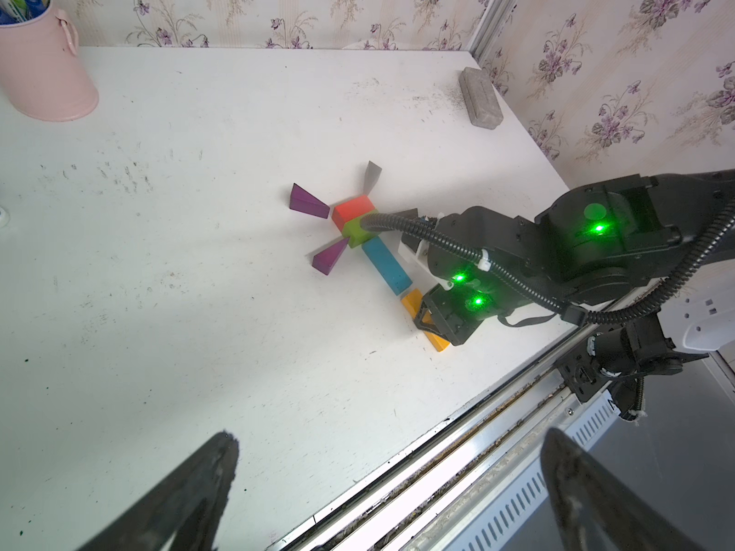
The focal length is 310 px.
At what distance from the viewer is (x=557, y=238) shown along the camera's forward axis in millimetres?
258

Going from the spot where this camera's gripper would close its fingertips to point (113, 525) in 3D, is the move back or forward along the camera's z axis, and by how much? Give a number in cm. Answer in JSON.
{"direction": "back", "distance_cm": 2.8}

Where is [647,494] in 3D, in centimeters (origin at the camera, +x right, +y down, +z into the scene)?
(42.2, 30.9, 43.9)

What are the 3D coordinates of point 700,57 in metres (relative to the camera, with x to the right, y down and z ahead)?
(0.613, -0.376, 0.518)

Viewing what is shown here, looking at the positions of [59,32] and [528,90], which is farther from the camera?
[528,90]

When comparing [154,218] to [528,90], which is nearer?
[154,218]

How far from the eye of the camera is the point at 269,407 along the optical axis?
0.368m

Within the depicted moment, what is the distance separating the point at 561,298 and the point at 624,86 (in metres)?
0.680

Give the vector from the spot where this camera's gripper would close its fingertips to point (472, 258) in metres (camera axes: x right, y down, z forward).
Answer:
(0.078, -0.062, 0.149)

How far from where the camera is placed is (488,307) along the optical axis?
31.7 centimetres

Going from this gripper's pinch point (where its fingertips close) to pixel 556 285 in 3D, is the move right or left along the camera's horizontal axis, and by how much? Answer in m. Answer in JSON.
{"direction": "right", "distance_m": 0.152}

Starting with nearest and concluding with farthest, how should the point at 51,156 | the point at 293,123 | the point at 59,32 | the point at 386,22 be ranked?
the point at 59,32
the point at 51,156
the point at 293,123
the point at 386,22

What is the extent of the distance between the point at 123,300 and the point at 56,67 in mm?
280

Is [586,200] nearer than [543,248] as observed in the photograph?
Yes

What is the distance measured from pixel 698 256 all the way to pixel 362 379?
0.341 metres

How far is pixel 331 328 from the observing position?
1.386ft

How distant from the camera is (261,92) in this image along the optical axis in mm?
560

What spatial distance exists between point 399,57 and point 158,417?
793mm

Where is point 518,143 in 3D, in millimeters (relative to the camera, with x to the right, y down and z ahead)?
(370, -299, 722)

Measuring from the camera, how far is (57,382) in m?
0.332

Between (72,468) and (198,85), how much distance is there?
51.1 centimetres

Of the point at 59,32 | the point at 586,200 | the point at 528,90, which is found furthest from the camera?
the point at 528,90

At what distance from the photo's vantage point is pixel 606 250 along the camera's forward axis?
21.8 centimetres

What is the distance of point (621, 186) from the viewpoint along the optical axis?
0.757 ft

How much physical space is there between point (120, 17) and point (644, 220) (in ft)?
2.441

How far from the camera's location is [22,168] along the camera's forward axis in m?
0.405

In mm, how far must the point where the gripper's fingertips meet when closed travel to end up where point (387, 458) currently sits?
323
